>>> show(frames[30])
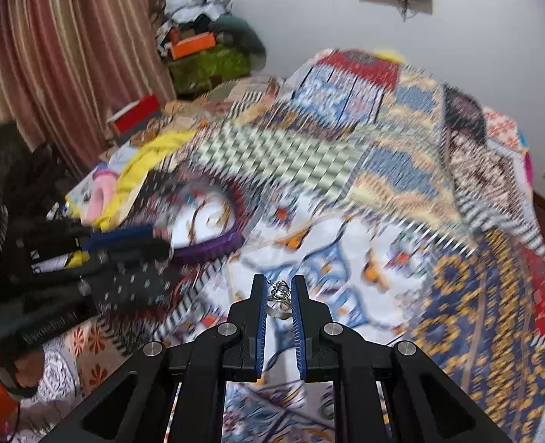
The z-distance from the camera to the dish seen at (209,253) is 24 cm.
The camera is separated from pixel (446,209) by 27 cm.
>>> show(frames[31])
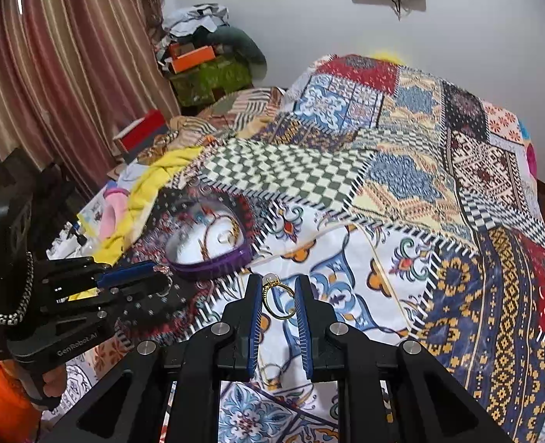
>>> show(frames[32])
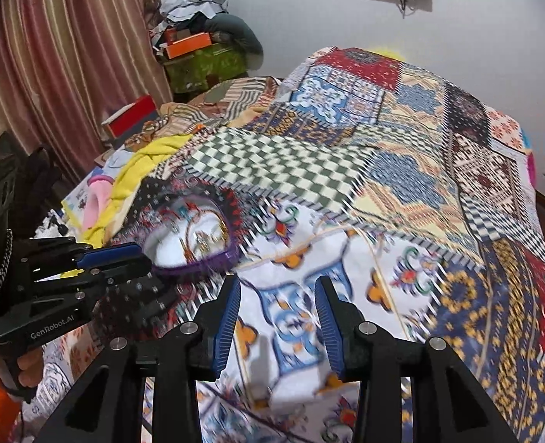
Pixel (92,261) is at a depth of 14 cm.
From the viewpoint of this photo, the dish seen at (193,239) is 24 cm away.
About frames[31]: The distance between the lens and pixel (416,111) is 48 cm.
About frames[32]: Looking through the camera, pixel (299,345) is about 18 cm away.
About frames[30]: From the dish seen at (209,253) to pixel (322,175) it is 16 cm.
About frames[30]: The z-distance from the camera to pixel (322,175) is 28 cm.
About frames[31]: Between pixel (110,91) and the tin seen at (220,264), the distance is 179 cm.
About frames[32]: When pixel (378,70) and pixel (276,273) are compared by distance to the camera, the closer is pixel (276,273).
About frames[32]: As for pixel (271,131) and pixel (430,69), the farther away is pixel (430,69).
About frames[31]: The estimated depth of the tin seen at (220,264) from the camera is 25 cm.
